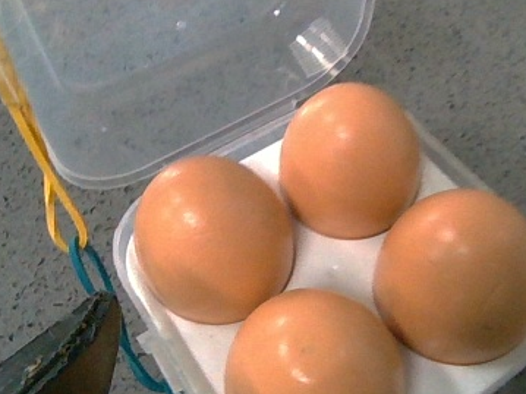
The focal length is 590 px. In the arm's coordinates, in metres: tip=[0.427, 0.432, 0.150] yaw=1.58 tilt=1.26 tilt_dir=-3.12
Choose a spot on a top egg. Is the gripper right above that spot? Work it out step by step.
Top egg: pixel (349, 158)
Where the gripper would land: (341, 369)
Offset right in the image: about 0.005 m
Offset up in the image: about 0.060 m
Image right, in the arm's axes = (cos(yaw), sin(yaw)) = (cos(1.58), sin(1.58)) = (-0.009, 1.000)
Image up, in the arm's axes = (-sin(yaw), cos(yaw)) = (-1.000, -0.009)
Move = offset right * image right + offset up * image up = 0.005 * (-0.009, 1.000) + 0.060 * (-1.000, -0.009) = (-0.060, 0.004) m
Target = tip + move = (0.427, 0.432) + (-0.060, 0.004) = (0.367, 0.436) m
Distance to move = sqrt((-0.060)^2 + 0.004^2) = 0.060 m
Lined up (within 0.02 m)? 0.060 >= 0.02, so no
